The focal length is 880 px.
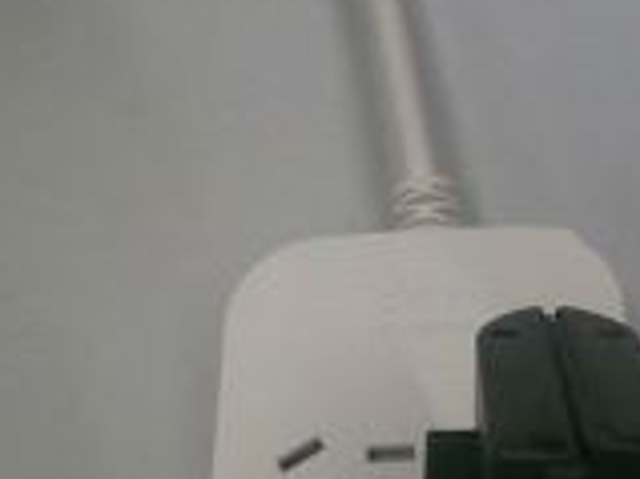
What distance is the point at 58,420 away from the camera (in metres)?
0.182

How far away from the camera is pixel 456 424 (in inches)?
5.34

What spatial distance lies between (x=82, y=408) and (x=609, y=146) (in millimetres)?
126

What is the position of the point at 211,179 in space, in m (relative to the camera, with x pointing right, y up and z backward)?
(-0.023, 0.013, -0.205)

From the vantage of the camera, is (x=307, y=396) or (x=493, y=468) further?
(x=307, y=396)

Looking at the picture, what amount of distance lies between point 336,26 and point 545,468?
0.167m

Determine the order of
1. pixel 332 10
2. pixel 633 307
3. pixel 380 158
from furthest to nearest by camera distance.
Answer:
pixel 332 10
pixel 380 158
pixel 633 307

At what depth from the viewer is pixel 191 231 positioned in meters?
0.199

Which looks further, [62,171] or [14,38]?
[14,38]

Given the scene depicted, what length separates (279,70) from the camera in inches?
8.57

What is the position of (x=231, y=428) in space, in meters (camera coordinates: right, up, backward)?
(-0.014, -0.031, -0.143)

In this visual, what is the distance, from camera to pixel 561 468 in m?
0.072

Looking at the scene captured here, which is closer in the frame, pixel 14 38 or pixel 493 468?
pixel 493 468

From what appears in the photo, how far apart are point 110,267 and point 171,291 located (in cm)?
1.5

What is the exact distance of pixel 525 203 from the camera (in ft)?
0.621

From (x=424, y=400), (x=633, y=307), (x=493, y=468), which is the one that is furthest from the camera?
(x=633, y=307)

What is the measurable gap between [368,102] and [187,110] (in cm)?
4.3

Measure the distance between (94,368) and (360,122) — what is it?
0.080 meters

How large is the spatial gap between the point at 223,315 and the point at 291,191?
0.107ft

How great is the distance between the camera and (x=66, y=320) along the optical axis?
0.634ft

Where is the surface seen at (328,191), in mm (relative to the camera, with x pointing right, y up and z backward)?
(3, 10, -199)

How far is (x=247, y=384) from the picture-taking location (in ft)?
0.478

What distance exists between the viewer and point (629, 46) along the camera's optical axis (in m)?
0.205
